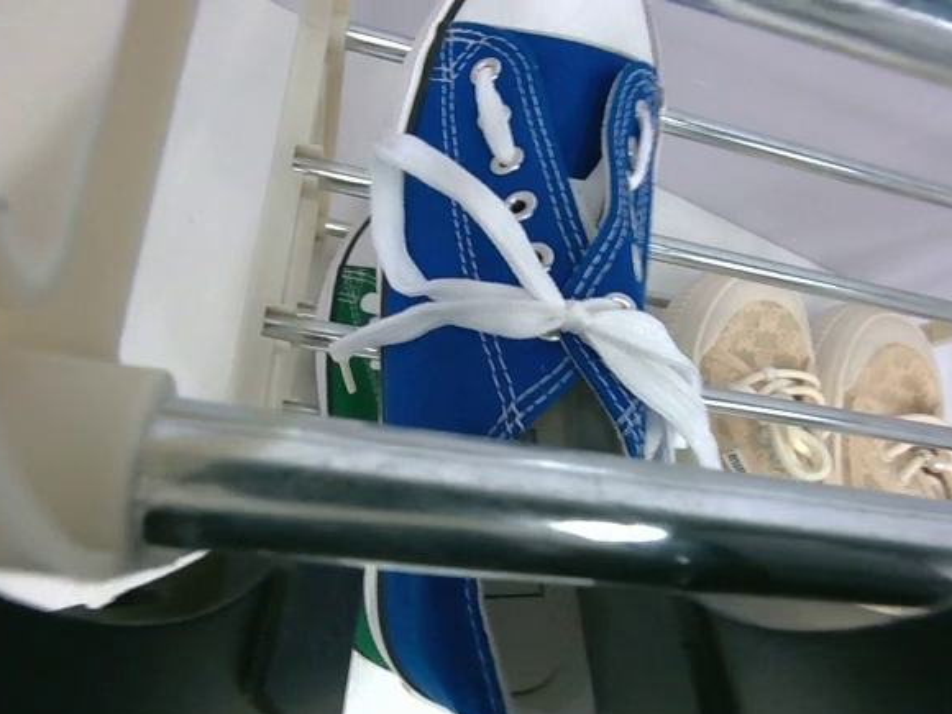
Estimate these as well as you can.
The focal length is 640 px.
If this photo were rotated 90 degrees counterclockwise, would the blue sneaker at (504, 345) be below or above the beige shoe at (875, 361)?
Answer: below
Seen from the wrist camera, if the arm fetches the beige sneaker at (741, 329) and brings it back to the gripper's starting point, is the trip out a move to the left?
Answer: no
Using a depth slice that isolates whichever of the blue sneaker at (504, 345) and the beige sneaker at (741, 329) is nearer, would the slice exclude the beige sneaker at (741, 329)?
Answer: yes
After a 90-degree clockwise rotation of the image, is the beige shoe at (875, 361) positioned above or below the blue sneaker at (504, 345)?
Answer: below
To stretch a string straight from the camera to one object, which needs the longer string, the beige shoe at (875, 361) or the blue sneaker at (504, 345)?
Answer: the beige shoe
